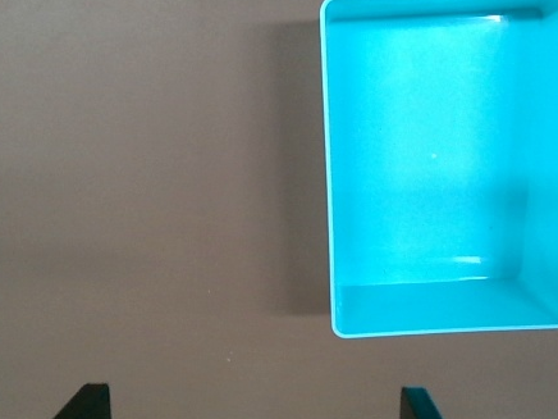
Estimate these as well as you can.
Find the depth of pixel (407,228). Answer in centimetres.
Depth: 57.0 centimetres.
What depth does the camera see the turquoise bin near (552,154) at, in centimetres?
Depth: 49.3 centimetres.
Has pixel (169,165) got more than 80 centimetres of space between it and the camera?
no
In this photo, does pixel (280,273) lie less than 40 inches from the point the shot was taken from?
yes
